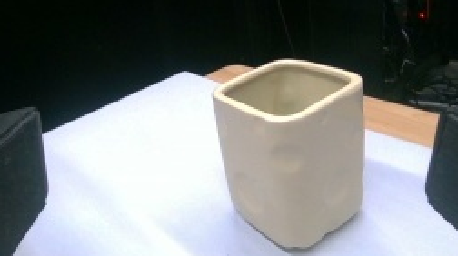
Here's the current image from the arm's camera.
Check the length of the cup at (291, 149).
13.6 cm
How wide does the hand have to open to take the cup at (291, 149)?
9.6 cm
